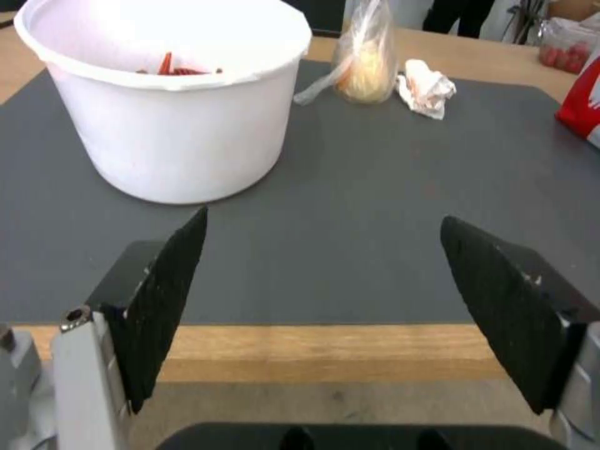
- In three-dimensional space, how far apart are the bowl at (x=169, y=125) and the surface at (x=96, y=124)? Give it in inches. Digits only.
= 1.9
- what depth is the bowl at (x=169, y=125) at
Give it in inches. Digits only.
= 7.8
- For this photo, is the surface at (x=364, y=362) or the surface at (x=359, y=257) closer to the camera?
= surface at (x=364, y=362)
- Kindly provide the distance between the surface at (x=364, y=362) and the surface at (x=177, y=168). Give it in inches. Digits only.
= 6.5
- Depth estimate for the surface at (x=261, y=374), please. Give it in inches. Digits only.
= 7.4
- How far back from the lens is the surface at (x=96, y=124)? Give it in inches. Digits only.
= 7.8
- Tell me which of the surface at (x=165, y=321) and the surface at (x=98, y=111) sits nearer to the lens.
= surface at (x=165, y=321)
